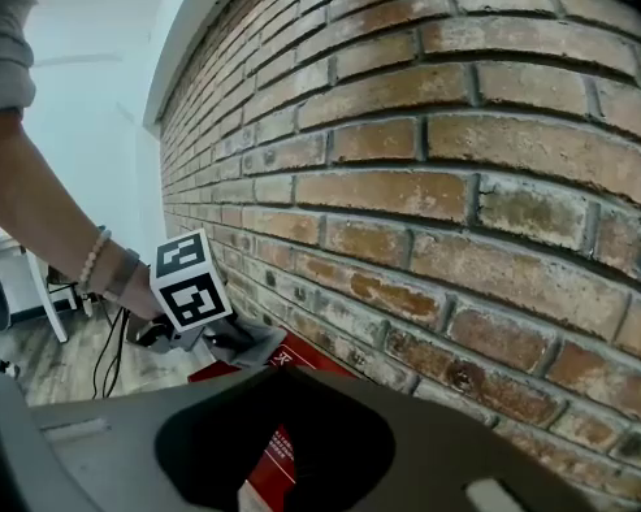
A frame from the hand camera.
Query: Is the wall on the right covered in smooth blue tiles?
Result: No, it is made of brown and reddish bricks.
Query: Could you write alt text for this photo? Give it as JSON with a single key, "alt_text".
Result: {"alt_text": "Wide-angle view past a dark gripper beside a brick wall, with a person's hand near a white cube bearing black square markers and a red object below."}
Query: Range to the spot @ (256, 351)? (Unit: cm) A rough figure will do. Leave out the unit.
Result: 29
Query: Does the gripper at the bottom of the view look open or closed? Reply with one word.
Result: Open
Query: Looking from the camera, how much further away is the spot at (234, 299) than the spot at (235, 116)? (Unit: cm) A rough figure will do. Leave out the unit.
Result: 15
